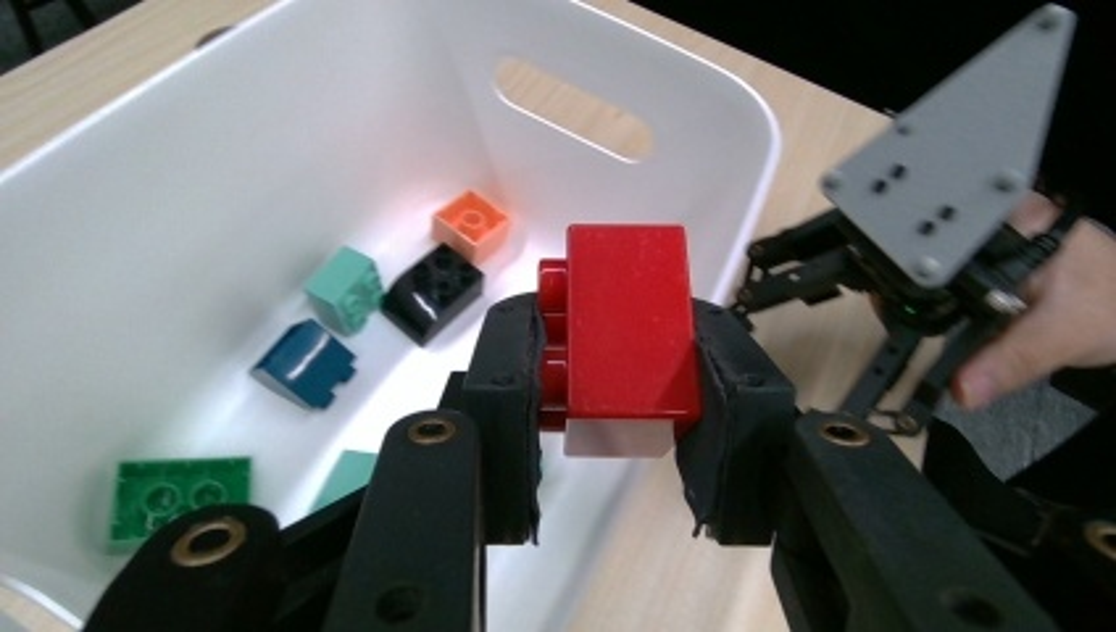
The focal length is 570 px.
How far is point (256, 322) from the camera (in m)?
0.28
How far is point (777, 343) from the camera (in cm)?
33.7
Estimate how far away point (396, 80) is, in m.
0.27
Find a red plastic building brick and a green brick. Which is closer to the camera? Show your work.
Red plastic building brick: pixel (469, 222), depth ≈ 32.4 cm
Green brick: pixel (343, 288), depth ≈ 27.4 cm
Depths: 27.4 < 32.4
Closer: green brick
